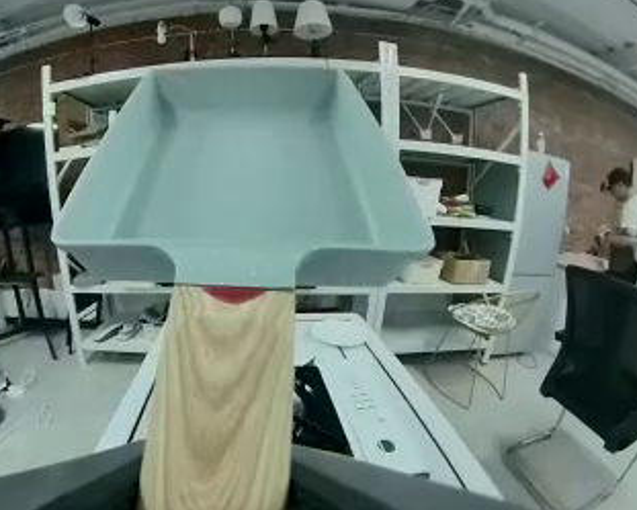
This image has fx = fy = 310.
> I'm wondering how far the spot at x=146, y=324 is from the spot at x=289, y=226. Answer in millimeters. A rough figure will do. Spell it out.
Two thousand twenty-one millimetres
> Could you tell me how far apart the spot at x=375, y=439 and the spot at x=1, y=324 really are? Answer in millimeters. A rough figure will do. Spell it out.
Three thousand four hundred eighteen millimetres
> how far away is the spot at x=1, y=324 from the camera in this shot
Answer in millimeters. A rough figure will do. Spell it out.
One thousand eight hundred seventy-two millimetres
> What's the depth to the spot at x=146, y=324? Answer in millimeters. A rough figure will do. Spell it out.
One thousand seven hundred eighty-five millimetres
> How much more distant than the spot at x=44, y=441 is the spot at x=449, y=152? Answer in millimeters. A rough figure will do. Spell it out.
Nine hundred one millimetres
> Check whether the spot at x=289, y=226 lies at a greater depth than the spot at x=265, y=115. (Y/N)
N
